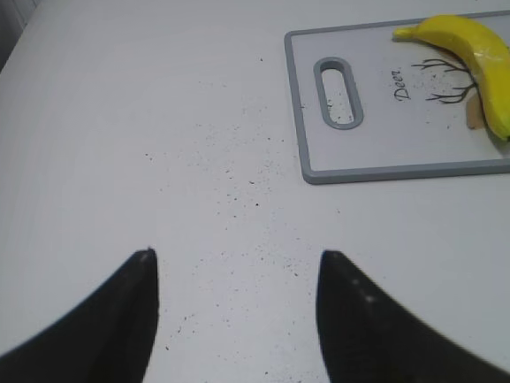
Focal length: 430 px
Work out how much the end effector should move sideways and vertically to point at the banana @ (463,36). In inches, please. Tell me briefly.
Move 9.2 in right and 1.6 in up.
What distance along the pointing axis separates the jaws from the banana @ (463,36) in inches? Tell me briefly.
14.4 in from the fingertips.
